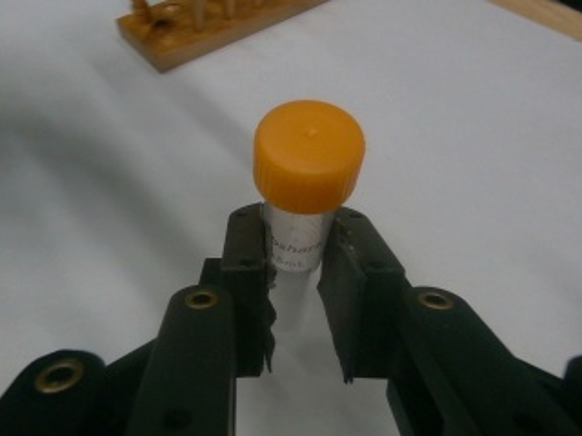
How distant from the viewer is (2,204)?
22.0 cm

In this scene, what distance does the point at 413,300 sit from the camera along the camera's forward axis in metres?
0.07

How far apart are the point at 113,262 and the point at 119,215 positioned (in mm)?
31

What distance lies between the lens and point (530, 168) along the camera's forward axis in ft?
0.90

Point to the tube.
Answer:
[299,244]

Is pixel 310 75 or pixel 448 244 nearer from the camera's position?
pixel 448 244

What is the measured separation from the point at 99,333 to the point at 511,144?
285 millimetres

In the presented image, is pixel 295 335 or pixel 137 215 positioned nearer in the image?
pixel 295 335

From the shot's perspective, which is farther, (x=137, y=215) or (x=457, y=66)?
(x=457, y=66)

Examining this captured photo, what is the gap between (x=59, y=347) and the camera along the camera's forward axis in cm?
17.9

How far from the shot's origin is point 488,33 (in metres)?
0.36

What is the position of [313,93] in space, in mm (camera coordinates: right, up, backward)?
(16, 93, -299)

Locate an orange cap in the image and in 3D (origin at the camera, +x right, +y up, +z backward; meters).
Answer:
[308,157], at (0.002, 0.009, -0.058)

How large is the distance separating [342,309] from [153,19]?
316 mm

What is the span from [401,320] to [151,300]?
0.15m

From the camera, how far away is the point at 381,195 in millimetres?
250

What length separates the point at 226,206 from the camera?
23.5 cm

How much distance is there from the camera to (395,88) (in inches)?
12.22

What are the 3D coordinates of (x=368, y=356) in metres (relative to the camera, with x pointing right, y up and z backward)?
(0.015, -0.028, -0.081)
